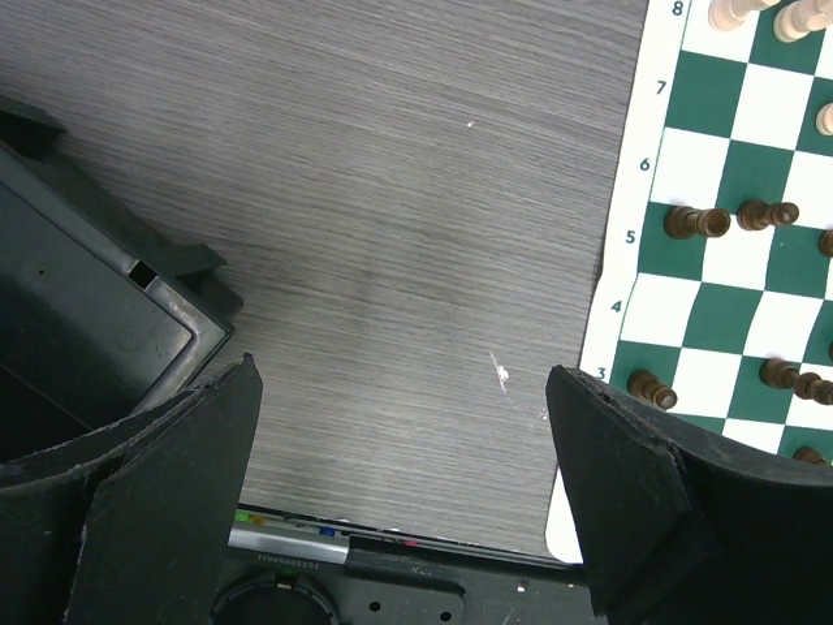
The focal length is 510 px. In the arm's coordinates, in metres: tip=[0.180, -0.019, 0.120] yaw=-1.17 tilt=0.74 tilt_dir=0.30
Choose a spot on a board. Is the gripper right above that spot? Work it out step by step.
Board: at (695, 311)
Spot straight below the gripper: (389, 320)
Error right in the image ≈ 0.164 m
Error up in the image ≈ 0.002 m
Image right, in the arm's axes = (cos(yaw), sin(yaw)) = (cos(-1.17), sin(-1.17)) = (0.390, -0.921)
Image up, in the arm's axes = (-sin(yaw), cos(yaw)) = (0.921, 0.390)
Move = error right × image right + error up × image up = 0.164 × (0.390, -0.921) + 0.002 × (0.921, 0.390) = (0.066, -0.150) m
Goal = tip + move = (0.180, -0.019) + (0.066, -0.150) = (0.246, -0.169) m
Length of the move = √(0.066² + (-0.150)²) = 0.164 m
Lined up (within 0.02 m)? 0.164 ≥ 0.02, so no
